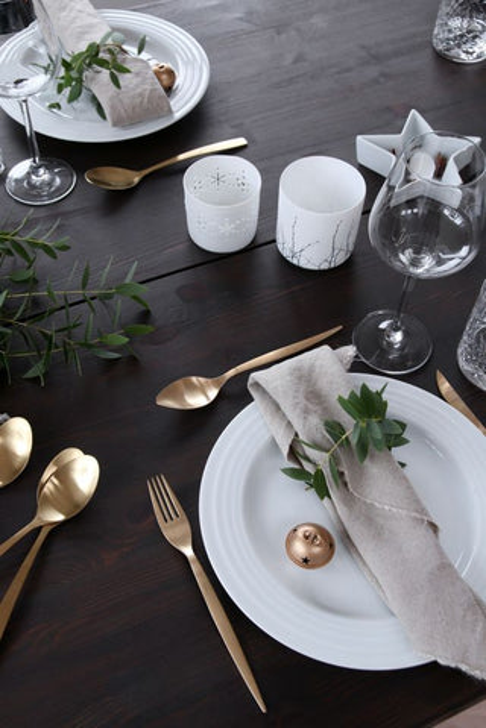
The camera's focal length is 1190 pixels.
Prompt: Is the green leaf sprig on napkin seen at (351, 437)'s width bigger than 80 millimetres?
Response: no

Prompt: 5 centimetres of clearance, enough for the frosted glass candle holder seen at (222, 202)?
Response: no

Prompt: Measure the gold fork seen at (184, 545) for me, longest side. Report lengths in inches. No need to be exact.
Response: 8 inches

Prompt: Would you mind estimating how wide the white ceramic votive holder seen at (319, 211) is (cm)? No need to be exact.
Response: 8 centimetres

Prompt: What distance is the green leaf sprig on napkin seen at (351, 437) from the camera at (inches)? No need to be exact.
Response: 36 inches

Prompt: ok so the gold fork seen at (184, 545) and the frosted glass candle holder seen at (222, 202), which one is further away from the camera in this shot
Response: the frosted glass candle holder

